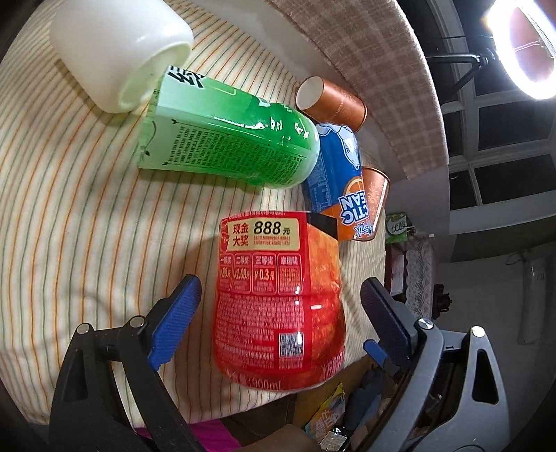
What's the camera depth reading for the surface at x=385, y=135 (inches)?
The depth is 14.2 in.
What's the camera depth reading for the surface at x=381, y=81 (inches)?
The depth is 9.5 in.
What's the camera depth reading for the surface at x=250, y=114 (inches)?
The depth is 4.3 in.
What's the camera depth reading for the surface at x=232, y=144 (inches)?
The depth is 4.3 in.
What's the camera depth reading for the surface at x=429, y=196 (inches)?
The depth is 22.6 in.
What's the camera depth reading for the surface at x=236, y=379 (inches)?
The depth is 3.4 in.
How far does the camera sit from the surface at x=310, y=317 (inches)?
About 3.7 in.
Give an estimate of the distance between the surface at x=236, y=379 and the surface at x=250, y=114. [inches]
My estimate is 5.7 in.
